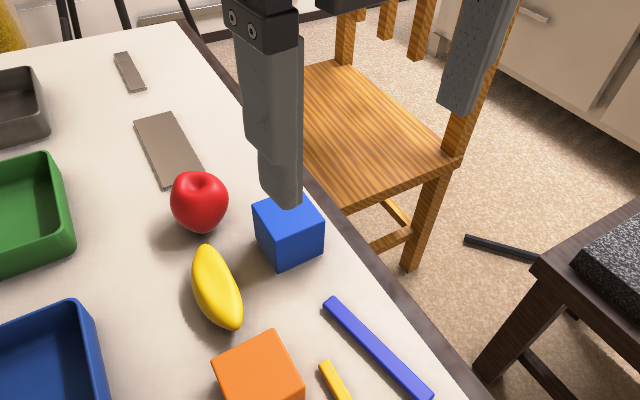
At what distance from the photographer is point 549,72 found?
1.681 metres

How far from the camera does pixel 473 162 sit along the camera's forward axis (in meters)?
1.657

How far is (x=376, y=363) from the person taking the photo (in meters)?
0.319

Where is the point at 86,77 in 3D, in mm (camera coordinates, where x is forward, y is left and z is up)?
(593, 341, 179)

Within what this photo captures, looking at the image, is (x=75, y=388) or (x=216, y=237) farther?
(x=216, y=237)

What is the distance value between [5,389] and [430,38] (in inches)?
92.26

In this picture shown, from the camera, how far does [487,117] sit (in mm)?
1880

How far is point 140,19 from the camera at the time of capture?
2005mm

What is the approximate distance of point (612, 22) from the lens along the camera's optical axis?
55.92 inches

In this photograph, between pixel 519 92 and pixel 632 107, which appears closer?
pixel 632 107

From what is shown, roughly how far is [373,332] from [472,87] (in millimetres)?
212

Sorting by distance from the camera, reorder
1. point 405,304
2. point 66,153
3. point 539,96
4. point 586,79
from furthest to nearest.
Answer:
point 539,96 > point 586,79 > point 66,153 > point 405,304

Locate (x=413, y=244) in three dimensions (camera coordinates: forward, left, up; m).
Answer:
(1.180, -0.271, -0.129)

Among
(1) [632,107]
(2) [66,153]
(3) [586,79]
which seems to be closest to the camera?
(2) [66,153]

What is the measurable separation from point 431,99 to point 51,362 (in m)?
1.919

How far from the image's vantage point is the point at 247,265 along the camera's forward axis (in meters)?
0.378

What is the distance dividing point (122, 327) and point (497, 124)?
1.849 metres

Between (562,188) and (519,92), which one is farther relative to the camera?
(519,92)

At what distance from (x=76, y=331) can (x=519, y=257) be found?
4.339 feet

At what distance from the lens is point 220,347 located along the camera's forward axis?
1.064 feet

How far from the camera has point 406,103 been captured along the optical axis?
1.938 m

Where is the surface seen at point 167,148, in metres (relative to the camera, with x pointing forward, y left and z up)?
(0.482, 0.181, 0.061)

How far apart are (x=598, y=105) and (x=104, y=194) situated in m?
1.817
